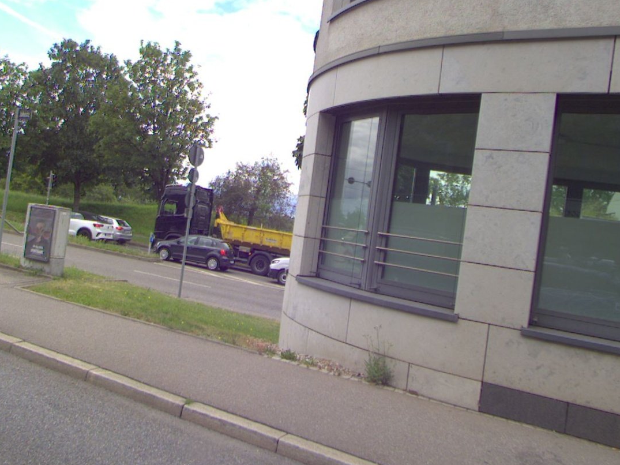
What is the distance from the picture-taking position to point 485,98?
17.7ft

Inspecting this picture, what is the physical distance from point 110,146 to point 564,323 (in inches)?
1225

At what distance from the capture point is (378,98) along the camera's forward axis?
19.8 feet

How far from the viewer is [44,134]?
3903cm

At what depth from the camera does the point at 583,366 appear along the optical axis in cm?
500

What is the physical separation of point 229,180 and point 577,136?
110ft

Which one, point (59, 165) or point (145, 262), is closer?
point (145, 262)

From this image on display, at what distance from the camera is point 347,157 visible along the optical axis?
23.8 ft

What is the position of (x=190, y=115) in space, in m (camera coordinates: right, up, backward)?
(-6.61, 6.17, -30.61)

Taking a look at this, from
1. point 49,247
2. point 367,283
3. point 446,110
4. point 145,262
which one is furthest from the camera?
point 145,262

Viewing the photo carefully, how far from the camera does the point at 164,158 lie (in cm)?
3211

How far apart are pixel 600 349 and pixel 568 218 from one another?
1097 mm

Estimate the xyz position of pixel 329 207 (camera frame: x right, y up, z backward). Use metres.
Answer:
(0.22, 0.29, -7.00)

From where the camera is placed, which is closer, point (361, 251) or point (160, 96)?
point (361, 251)

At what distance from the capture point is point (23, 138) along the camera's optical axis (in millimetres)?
35933

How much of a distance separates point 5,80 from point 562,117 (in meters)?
39.1

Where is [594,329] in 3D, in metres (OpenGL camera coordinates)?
(2.39, -0.79, -5.16)

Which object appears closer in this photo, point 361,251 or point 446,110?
point 446,110

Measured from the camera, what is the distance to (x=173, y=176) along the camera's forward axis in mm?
36195

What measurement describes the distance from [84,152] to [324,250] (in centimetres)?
3559

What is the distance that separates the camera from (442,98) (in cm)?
579

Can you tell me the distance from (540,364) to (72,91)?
128ft

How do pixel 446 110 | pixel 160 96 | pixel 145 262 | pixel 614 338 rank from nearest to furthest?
pixel 614 338 → pixel 446 110 → pixel 145 262 → pixel 160 96
